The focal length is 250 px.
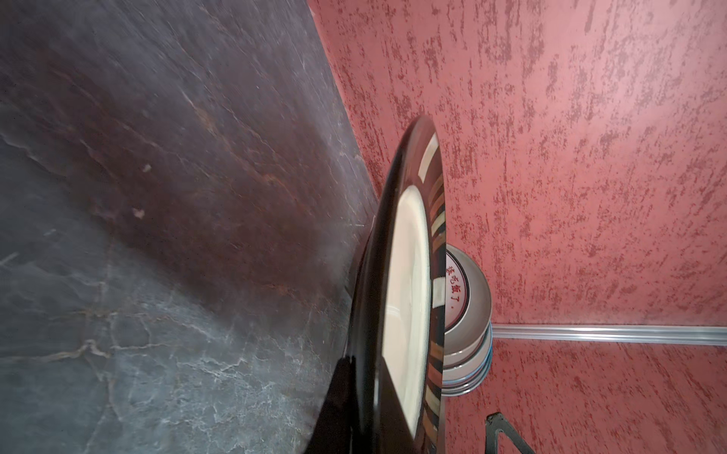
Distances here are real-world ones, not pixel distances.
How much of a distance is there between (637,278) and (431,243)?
2.492 ft

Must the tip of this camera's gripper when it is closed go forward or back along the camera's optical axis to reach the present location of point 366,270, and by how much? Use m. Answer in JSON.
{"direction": "back", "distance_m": 0.017}

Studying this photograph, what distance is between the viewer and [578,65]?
0.391m

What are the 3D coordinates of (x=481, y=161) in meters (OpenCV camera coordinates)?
(0.247, -0.122, 0.523)

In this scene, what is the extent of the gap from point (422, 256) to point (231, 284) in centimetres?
16.2

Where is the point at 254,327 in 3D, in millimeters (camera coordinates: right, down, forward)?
(-98, 88, 236)

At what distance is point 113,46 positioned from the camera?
156 millimetres

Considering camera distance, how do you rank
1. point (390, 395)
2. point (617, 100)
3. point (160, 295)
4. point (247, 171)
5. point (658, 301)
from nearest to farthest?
1. point (390, 395)
2. point (160, 295)
3. point (247, 171)
4. point (617, 100)
5. point (658, 301)

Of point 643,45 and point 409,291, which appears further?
point 643,45

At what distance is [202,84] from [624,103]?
592 millimetres

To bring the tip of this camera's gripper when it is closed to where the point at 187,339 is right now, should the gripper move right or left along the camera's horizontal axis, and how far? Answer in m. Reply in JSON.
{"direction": "left", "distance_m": 0.122}

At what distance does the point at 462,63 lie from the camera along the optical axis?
42.5cm

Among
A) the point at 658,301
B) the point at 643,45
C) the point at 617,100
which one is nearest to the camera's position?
the point at 643,45

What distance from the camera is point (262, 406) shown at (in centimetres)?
23.7

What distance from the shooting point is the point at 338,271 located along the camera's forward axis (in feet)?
1.301

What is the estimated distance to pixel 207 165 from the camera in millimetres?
207

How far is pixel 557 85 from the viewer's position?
413mm

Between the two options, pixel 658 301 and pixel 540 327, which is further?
pixel 540 327

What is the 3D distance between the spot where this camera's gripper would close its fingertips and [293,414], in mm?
236

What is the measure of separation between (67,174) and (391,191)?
0.169 m

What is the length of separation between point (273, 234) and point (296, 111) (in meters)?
0.164

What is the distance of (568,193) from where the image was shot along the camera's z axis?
52.3 centimetres

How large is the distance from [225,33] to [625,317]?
1.113 meters

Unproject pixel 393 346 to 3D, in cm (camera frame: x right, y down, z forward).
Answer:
(2.1, 7.2, 16.4)

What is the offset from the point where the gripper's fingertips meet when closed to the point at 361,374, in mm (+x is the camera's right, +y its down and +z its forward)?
(1, -13, -24)

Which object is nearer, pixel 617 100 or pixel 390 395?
pixel 390 395

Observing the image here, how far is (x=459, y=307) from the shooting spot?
388mm
